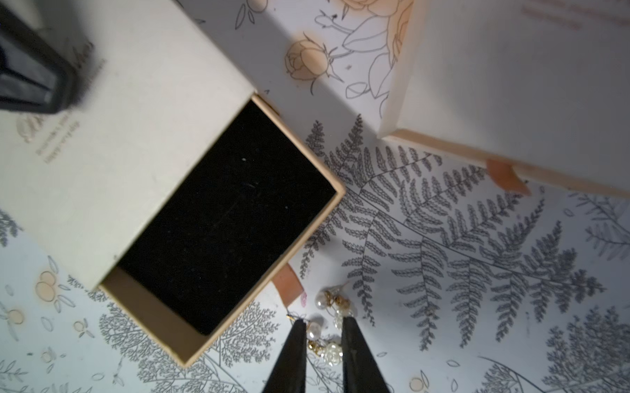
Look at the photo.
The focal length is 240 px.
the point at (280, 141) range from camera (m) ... 0.089
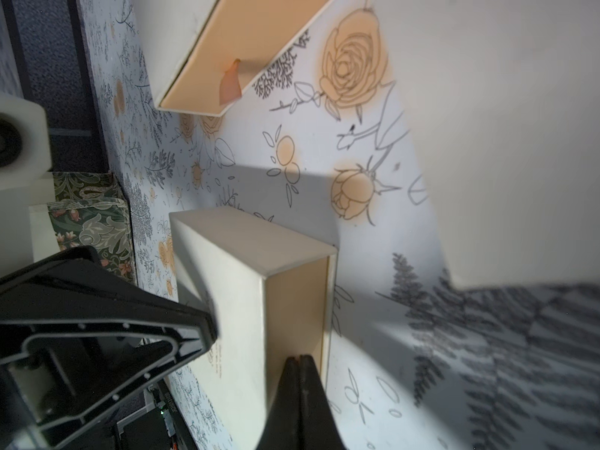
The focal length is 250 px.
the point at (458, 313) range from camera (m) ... 0.071
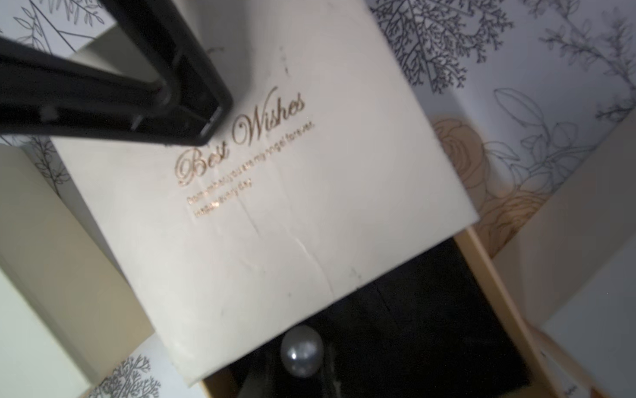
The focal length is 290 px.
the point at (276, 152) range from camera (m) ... 0.080
